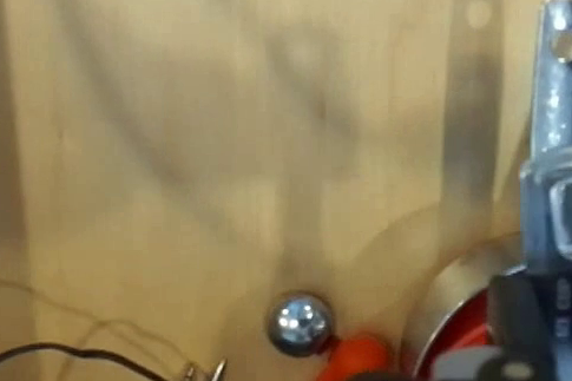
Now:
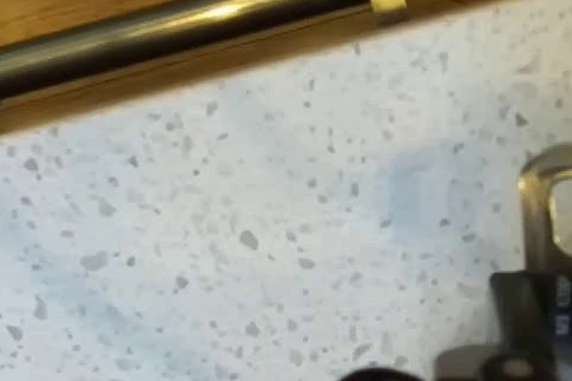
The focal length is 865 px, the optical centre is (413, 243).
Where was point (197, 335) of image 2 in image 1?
out of view
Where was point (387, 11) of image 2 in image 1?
out of view
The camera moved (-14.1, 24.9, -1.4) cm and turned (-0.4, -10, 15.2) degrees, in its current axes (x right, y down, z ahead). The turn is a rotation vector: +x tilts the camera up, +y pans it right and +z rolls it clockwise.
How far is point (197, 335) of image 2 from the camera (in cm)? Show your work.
Same point in image 1: out of view, so can't triangulate
Depth ≈ 21.3 cm
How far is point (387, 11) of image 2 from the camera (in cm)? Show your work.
Same point in image 1: out of view, so can't triangulate
Depth ≈ 26.2 cm
